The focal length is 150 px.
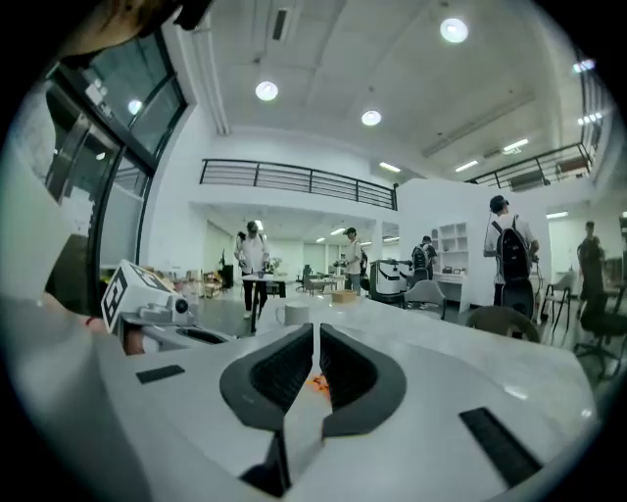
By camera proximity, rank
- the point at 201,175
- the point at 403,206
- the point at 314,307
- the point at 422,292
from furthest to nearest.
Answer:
the point at 403,206, the point at 201,175, the point at 422,292, the point at 314,307

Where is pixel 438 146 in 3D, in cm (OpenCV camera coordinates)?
(475.0, -415.2, 402.8)

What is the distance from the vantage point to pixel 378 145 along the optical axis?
4489 millimetres

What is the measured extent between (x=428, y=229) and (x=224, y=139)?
6.33m

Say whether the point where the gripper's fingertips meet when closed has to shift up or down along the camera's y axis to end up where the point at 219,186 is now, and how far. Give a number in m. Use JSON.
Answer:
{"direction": "up", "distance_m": 1.760}

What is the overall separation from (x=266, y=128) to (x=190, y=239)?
12.683 feet

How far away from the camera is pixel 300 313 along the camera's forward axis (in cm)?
44.4

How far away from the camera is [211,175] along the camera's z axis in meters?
3.22

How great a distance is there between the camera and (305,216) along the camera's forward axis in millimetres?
4348

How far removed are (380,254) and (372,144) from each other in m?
3.95

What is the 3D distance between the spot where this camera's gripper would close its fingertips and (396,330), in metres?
0.49

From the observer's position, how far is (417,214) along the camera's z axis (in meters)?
3.72

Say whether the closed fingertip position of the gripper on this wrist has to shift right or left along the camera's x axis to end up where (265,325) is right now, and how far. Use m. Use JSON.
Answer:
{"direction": "left", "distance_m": 0.181}

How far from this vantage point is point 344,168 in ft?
14.27

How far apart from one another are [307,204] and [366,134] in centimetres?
359.4

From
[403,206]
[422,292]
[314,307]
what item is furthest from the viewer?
[403,206]

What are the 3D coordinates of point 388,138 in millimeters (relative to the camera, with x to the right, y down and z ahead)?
(2725, -4344, 4473)

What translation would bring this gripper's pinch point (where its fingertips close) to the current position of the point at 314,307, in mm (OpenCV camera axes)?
(-3, 237, 647)

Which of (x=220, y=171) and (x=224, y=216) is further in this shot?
(x=224, y=216)

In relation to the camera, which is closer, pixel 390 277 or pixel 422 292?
pixel 422 292

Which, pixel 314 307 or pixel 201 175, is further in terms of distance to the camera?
pixel 201 175

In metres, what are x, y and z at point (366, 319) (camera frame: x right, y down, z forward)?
(0.212, 0.281, 0.577)

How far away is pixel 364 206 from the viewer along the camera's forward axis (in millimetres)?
4198

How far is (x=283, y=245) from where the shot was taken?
6.26 metres

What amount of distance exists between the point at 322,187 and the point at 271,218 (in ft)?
6.15

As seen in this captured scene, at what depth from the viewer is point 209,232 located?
4.28 meters

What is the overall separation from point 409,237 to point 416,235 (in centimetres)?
29.3
